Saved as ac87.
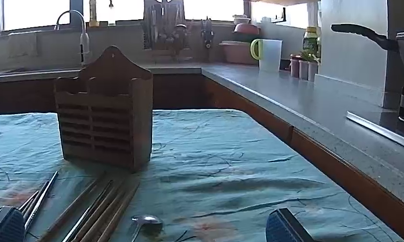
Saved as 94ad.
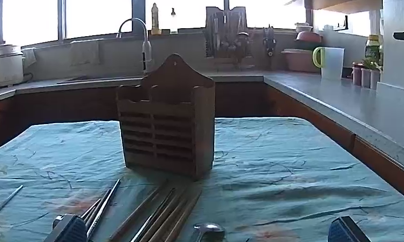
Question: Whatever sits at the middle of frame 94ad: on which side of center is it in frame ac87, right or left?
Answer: left

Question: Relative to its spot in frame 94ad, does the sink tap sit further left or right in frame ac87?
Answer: left

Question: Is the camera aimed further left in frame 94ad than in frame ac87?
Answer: yes

